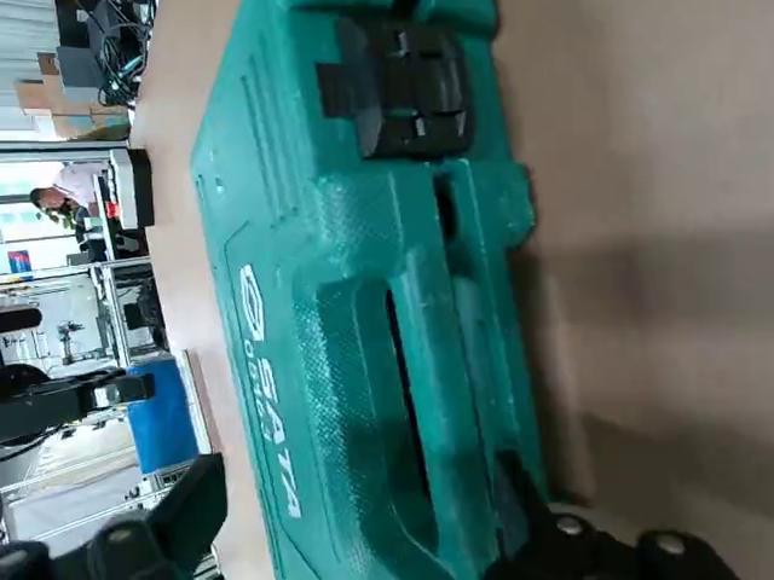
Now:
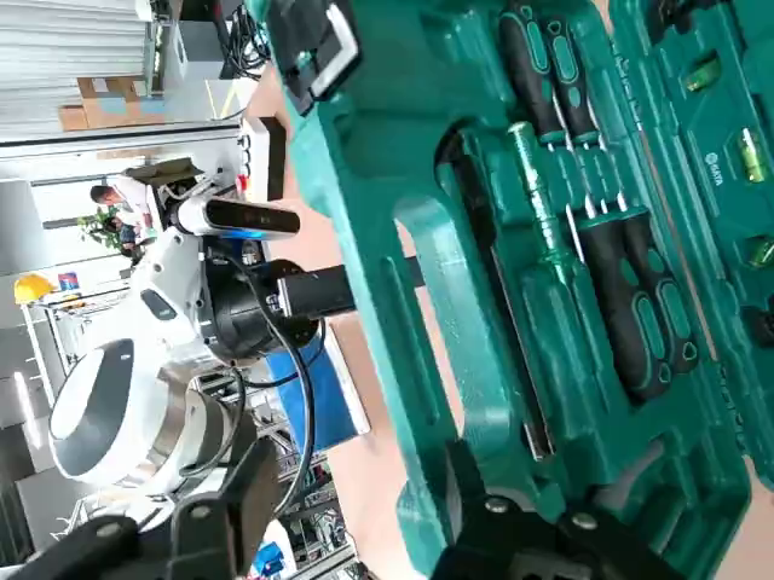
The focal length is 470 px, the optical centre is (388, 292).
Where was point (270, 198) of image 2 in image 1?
[140, 225]
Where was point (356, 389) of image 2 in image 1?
[201, 414]
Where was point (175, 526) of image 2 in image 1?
on the gripper
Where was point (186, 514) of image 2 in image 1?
on the gripper
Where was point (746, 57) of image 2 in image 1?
hidden
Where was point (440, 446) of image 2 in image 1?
on the gripper
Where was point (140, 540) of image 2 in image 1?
on the gripper
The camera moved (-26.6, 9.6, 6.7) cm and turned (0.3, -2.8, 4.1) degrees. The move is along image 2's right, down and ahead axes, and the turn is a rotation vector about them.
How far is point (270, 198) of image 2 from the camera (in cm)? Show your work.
Match in image 1: (140, 225)
Lens distortion: small
With the camera's turn undone = (140, 225) rotated by (-0.3, 2.8, -4.1) degrees = (165, 246)
Shift in x = 165 − 270 = -105 px
Pixels from centre = 165 − 388 = -223 px
Depth = (focal length × move right − pixels from centre × move ahead) ÷ shift = (470 × (-26.6) − (-223) × 6.7) ÷ (-105) = (-12502 − (-1494.1)) ÷ (-105) = -11007.9 ÷ (-105) = 104.8 cm
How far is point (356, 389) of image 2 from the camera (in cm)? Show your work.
Match in image 1: (201, 414)
Lens distortion: small
With the camera's turn undone = (201, 414) rotated by (-0.3, 2.8, -4.1) degrees = (236, 427)
Shift in x = 236 − 356 = -120 px
Pixels from centre = 236 − 388 = -152 px
Depth = (focal length × move right − pixels from centre × move ahead) ÷ shift = (470 × (-26.6) − (-152) × 6.7) ÷ (-120) = (-12502 − (-1018.4)) ÷ (-120) = -11483.6 ÷ (-120) = 95.7 cm
